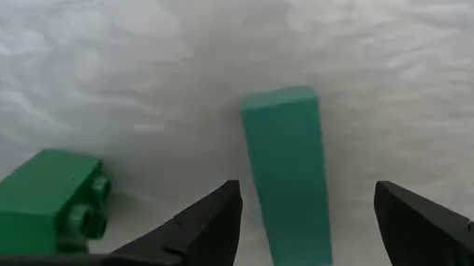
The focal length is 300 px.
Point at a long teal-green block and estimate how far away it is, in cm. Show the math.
Position in the image: (288, 170)
Opposite edges: (256, 187), (325, 174)
Apparent size = √((325 - 256)² + (187 - 174)²) = 70 px
Real size ≈ 2.6 cm
Distance from the camera = focal length × real size / apparent size = 300 × 2.6 / 70 = 11.1 cm
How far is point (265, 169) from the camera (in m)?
0.110
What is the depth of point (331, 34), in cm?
10.9
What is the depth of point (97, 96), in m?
0.107
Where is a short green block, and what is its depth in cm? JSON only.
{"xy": [39, 199], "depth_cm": 8.8}
